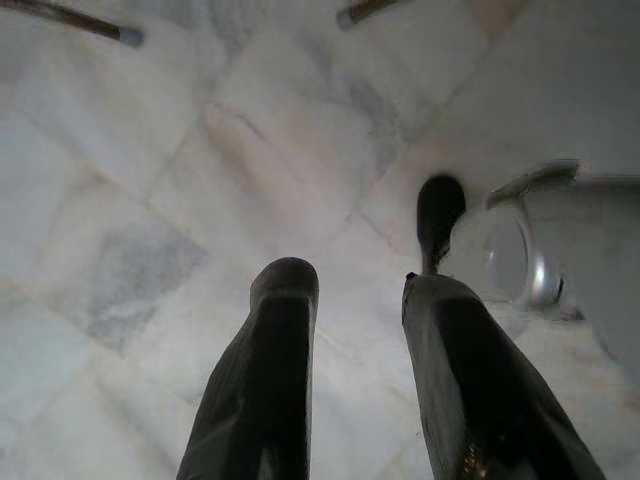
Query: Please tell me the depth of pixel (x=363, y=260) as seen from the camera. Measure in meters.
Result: 0.65
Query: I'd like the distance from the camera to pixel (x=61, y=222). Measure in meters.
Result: 0.68
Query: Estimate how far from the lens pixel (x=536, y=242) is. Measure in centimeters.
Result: 22
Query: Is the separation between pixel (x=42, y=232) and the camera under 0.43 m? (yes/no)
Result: no
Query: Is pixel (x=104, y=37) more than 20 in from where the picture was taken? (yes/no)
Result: yes
